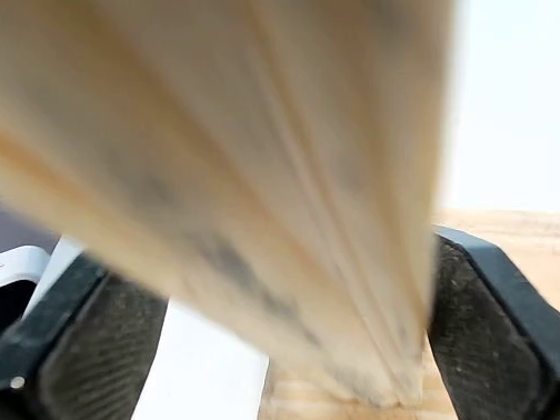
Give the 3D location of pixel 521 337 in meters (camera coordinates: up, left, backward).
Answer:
(-0.020, -0.039, -0.052)

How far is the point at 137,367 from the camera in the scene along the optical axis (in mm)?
71

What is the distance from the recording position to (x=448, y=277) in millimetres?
69

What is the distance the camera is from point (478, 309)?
6.1 cm

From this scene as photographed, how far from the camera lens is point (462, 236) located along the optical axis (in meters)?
0.070

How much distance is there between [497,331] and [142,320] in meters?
0.068

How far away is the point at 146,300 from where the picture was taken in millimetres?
71

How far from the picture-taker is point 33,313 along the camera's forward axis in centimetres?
5.8

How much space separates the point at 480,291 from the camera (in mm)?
60

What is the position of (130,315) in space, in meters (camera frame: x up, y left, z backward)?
(-0.021, 0.030, -0.069)

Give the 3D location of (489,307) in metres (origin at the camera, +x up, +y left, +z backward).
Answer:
(-0.017, -0.037, -0.058)

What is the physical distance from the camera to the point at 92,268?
62 mm

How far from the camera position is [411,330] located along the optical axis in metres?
0.069
